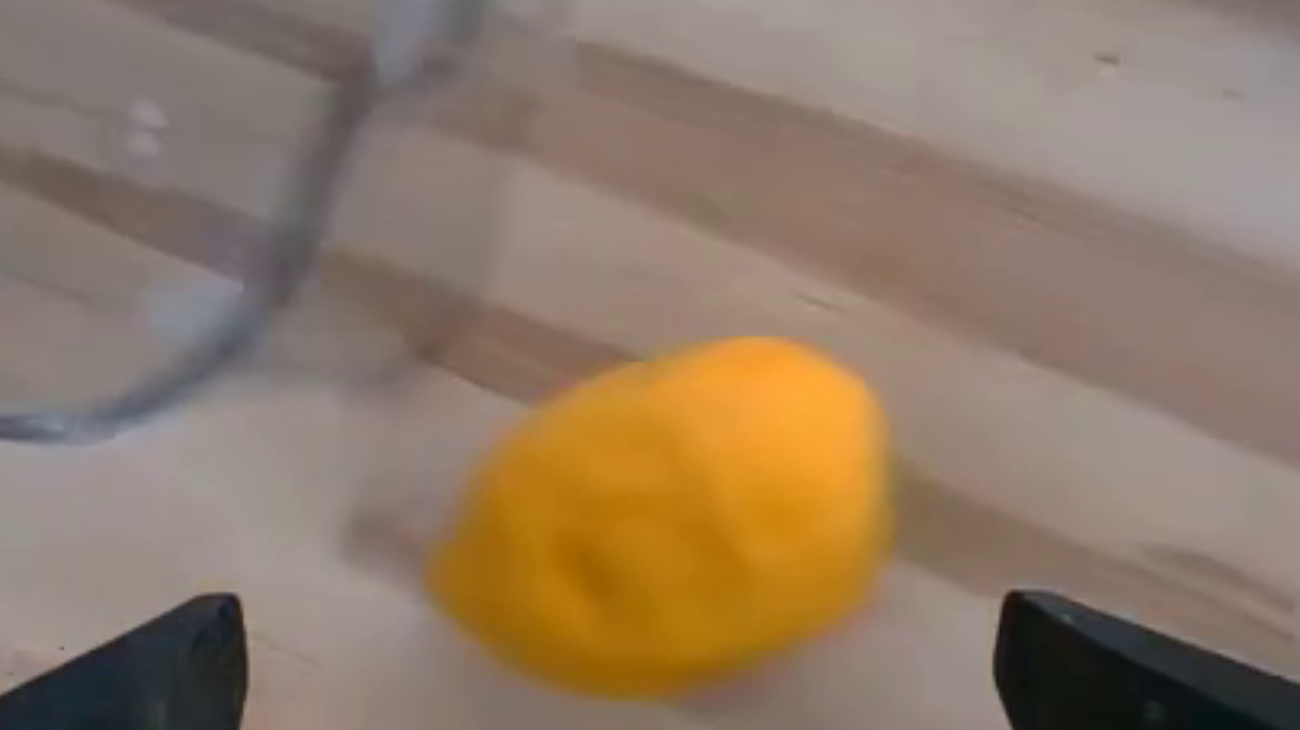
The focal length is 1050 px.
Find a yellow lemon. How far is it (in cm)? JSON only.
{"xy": [664, 542], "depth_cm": 15.5}
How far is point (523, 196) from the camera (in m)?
0.208
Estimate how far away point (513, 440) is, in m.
0.172
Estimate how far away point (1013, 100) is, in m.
0.196
